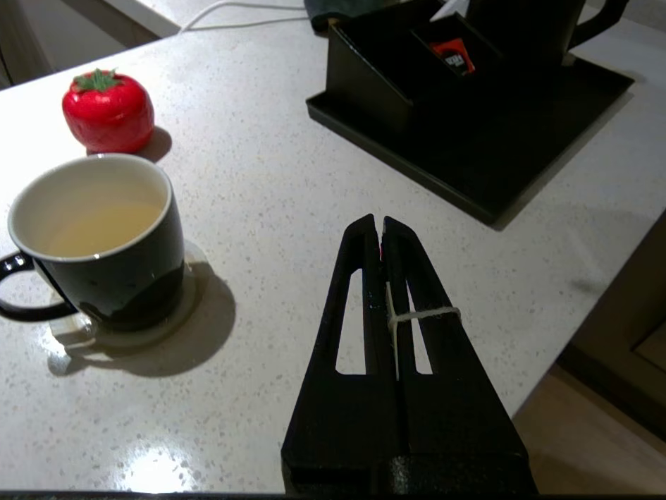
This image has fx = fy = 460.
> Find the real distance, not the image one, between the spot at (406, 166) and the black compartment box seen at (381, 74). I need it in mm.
about 89 mm
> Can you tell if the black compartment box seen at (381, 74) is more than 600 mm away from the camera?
no
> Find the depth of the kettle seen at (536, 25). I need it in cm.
about 50.5 cm
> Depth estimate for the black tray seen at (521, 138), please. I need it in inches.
about 19.9 in
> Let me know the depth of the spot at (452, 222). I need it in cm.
about 42.4 cm
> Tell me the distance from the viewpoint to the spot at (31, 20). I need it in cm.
about 118.0 cm
